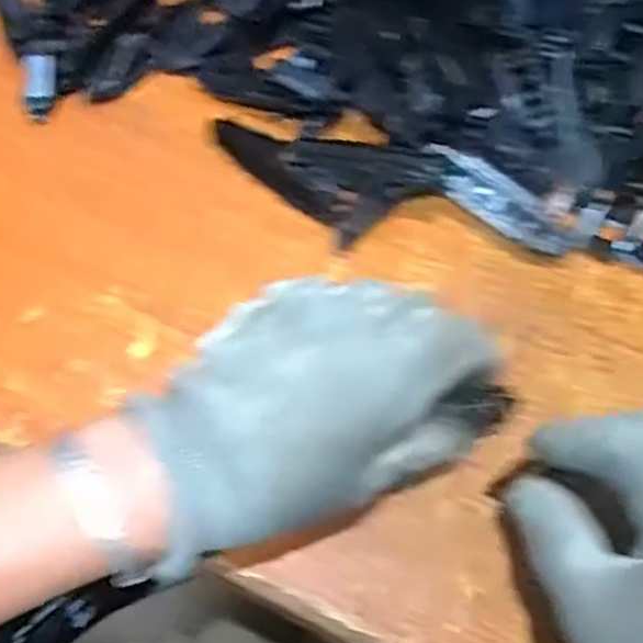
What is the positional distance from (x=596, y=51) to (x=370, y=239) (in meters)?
0.13

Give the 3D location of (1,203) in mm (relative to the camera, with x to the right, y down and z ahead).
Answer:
(-159, -58, 420)

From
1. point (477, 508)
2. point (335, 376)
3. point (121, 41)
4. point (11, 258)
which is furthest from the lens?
point (121, 41)

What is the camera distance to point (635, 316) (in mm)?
414

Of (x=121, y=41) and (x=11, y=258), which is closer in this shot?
(x=11, y=258)

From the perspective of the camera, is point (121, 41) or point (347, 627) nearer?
point (347, 627)

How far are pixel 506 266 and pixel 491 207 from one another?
0.03m

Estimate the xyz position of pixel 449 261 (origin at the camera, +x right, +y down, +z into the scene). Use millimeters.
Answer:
(59, -27, 417)

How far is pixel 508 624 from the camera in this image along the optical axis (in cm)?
34.1

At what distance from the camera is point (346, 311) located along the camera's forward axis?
0.32m

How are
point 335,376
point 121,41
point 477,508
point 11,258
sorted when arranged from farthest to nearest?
point 121,41
point 11,258
point 477,508
point 335,376

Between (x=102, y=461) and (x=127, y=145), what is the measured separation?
20.1cm

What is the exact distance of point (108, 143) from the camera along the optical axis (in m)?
0.44

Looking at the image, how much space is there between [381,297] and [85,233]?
0.16 metres

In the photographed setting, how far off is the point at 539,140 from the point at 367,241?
0.09m

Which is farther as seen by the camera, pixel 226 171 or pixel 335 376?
pixel 226 171

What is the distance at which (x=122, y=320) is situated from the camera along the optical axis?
39.1 centimetres

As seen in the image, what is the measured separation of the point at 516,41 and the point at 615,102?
55 mm

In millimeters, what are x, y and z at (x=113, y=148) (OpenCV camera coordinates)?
(-106, -87, 438)

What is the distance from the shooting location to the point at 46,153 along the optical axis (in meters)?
0.44

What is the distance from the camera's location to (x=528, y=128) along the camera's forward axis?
42.1 cm

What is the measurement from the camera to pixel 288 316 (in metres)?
0.32

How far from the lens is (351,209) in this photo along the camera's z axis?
0.42 m
